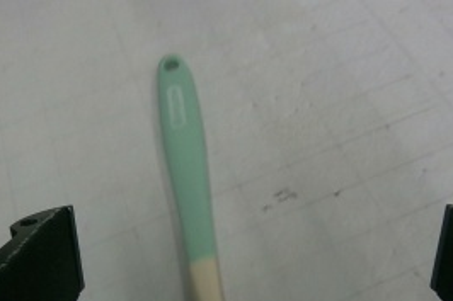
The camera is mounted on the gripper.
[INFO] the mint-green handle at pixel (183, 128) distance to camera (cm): 17.2
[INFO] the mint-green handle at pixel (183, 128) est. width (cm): 1.7
